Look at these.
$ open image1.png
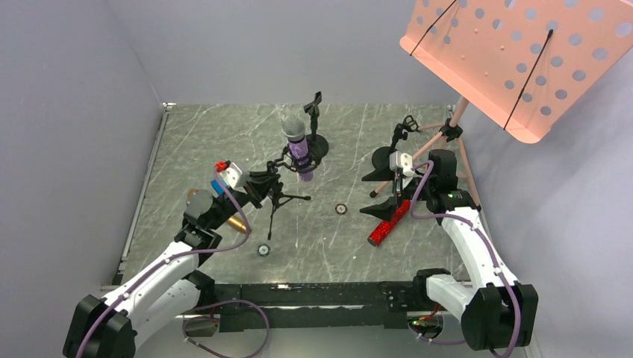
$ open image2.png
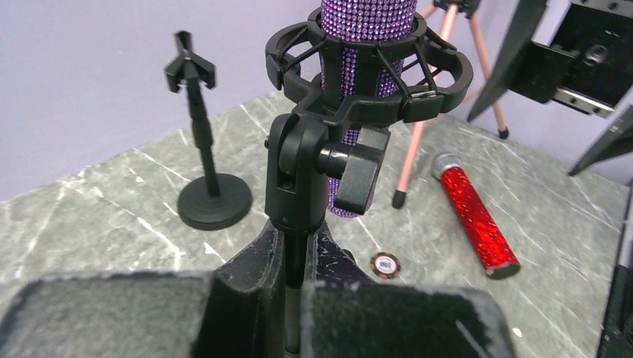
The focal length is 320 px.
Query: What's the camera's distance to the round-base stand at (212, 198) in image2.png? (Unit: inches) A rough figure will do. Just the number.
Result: 19
